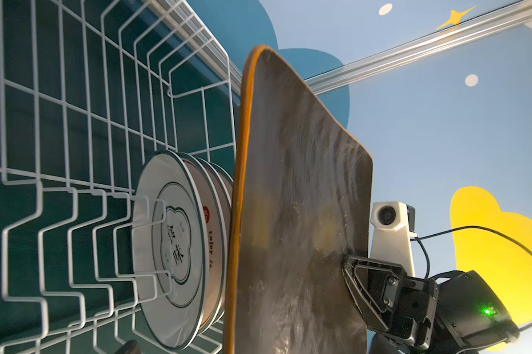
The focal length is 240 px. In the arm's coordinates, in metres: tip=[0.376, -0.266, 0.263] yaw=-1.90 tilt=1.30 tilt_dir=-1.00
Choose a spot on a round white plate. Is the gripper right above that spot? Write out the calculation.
Round white plate: at (170, 246)
Where the gripper would land: (221, 350)
Error right in the picture: about 0.122 m (measured in the arm's xy plane; from this camera angle, the point appears left of the landing spot)
Error up in the picture: about 0.084 m
Picture right, in the arm's axes = (cos(yaw), sin(yaw)) = (cos(-1.90), sin(-1.90)) = (-0.323, -0.946)
Picture up, in the arm's axes = (-sin(yaw), cos(yaw)) = (0.946, -0.323)
Move = error right * picture right + error up * picture up = 0.122 * (-0.323, -0.946) + 0.084 * (0.946, -0.323) = (0.040, -0.143) m
Goal = tip + move = (0.376, -0.266) + (0.040, -0.143) = (0.416, -0.409) m
Distance to move = sqrt(0.040^2 + (-0.143)^2) = 0.148 m
Lined up (within 0.02 m)? 0.148 >= 0.02, so no
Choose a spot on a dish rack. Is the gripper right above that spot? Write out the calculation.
Dish rack: at (86, 72)
Where the gripper would land: (221, 350)
Error right in the picture: about 0.020 m (measured in the arm's xy plane; from this camera angle, the point appears left of the landing spot)
Error up in the picture: about 0.272 m
Picture right, in the arm's axes = (cos(yaw), sin(yaw)) = (cos(-1.90), sin(-1.90)) = (-0.323, -0.946)
Picture up, in the arm's axes = (-sin(yaw), cos(yaw)) = (0.946, -0.323)
Move = error right * picture right + error up * picture up = 0.020 * (-0.323, -0.946) + 0.272 * (0.946, -0.323) = (0.251, -0.107) m
Goal = tip + move = (0.376, -0.266) + (0.251, -0.107) = (0.627, -0.373) m
Distance to move = sqrt(0.251^2 + (-0.107)^2) = 0.273 m
Lined up (within 0.02 m)? 0.273 >= 0.02, so no
